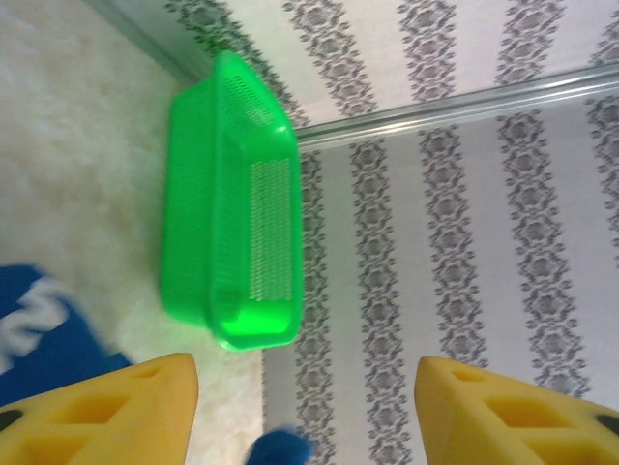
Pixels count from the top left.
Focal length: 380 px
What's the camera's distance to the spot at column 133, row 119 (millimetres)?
441 mm
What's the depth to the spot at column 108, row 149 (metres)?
0.403 m
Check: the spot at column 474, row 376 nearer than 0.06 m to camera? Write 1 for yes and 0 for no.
0
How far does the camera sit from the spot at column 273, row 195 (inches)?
26.0 in
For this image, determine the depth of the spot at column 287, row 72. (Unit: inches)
23.6 in
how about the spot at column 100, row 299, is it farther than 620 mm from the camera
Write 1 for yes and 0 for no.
0
